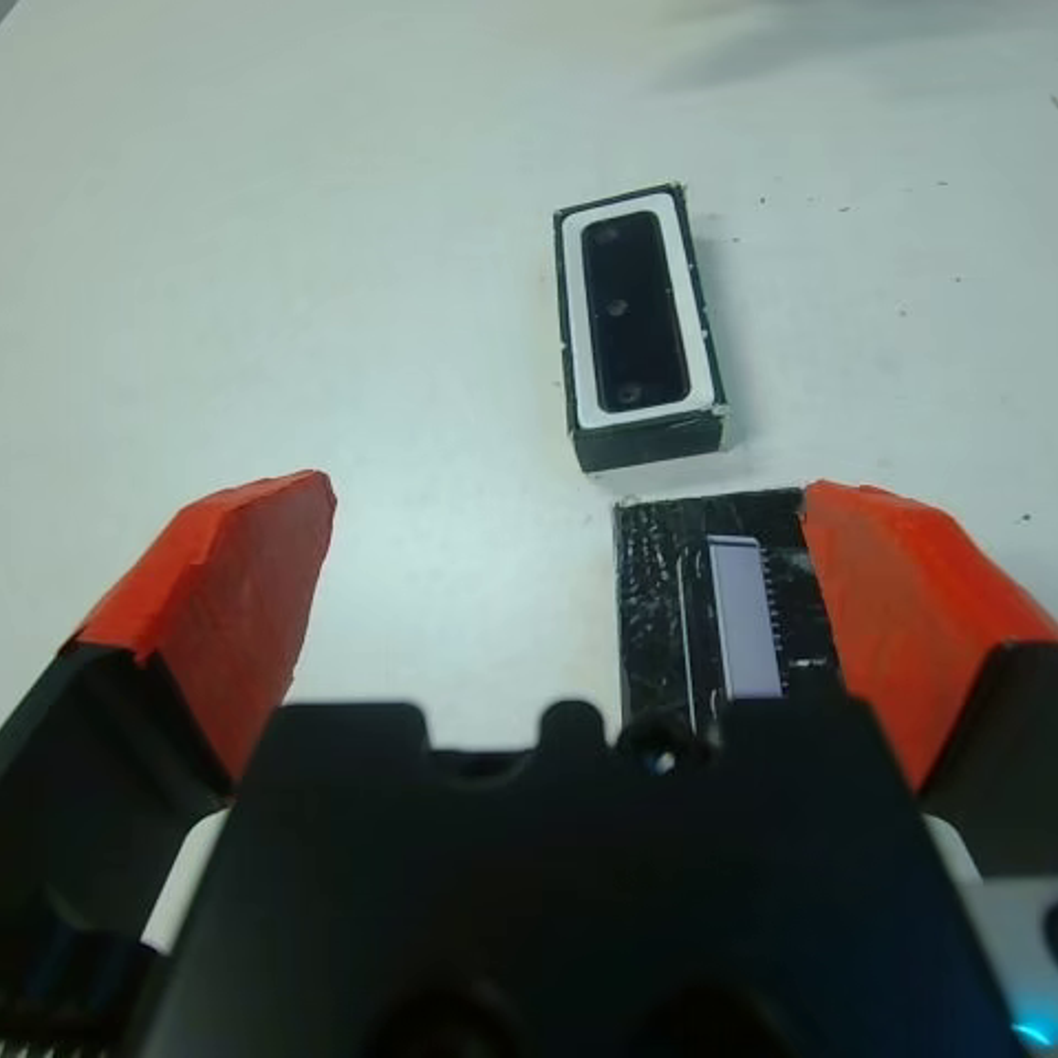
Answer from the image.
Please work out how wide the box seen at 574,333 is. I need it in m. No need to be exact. 0.05 m
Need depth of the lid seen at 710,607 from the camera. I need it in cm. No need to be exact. 16 cm
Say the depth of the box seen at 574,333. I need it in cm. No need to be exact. 22 cm
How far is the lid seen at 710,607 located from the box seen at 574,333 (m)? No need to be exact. 0.11 m
